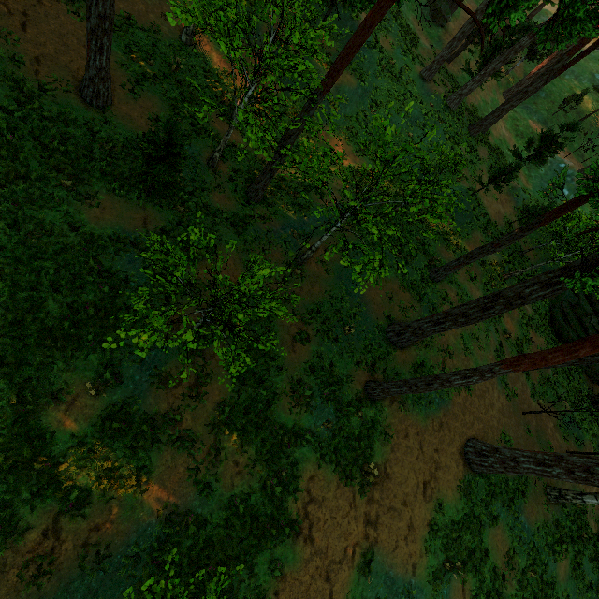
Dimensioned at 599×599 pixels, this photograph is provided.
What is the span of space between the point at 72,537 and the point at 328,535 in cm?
799

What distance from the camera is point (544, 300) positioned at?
26.2 meters

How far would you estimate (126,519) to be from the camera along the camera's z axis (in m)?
8.34

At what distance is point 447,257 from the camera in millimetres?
20375

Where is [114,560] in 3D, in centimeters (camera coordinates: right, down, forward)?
(-493, 695, 798)

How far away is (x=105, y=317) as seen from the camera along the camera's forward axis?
9.80 metres

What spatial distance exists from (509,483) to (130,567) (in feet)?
58.0

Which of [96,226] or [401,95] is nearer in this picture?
[96,226]

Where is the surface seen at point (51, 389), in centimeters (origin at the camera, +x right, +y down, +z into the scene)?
(-701, 256, 848)

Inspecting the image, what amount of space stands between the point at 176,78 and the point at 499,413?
2520cm

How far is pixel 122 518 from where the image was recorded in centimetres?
830

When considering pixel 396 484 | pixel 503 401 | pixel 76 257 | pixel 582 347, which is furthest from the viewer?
pixel 503 401

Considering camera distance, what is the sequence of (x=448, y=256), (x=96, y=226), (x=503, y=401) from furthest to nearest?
(x=448, y=256) > (x=503, y=401) > (x=96, y=226)

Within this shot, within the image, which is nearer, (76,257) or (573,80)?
(76,257)

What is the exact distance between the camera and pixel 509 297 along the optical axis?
10.5m

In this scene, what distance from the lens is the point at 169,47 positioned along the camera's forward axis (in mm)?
15391

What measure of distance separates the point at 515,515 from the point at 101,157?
25114 mm

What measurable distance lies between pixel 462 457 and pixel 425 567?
5.07 m

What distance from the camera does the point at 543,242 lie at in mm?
28031

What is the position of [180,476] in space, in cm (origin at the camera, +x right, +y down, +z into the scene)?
(-369, 549, 927)

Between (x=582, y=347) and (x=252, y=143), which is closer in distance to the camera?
(x=582, y=347)

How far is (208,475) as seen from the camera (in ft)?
31.7

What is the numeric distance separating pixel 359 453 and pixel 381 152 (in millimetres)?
11432
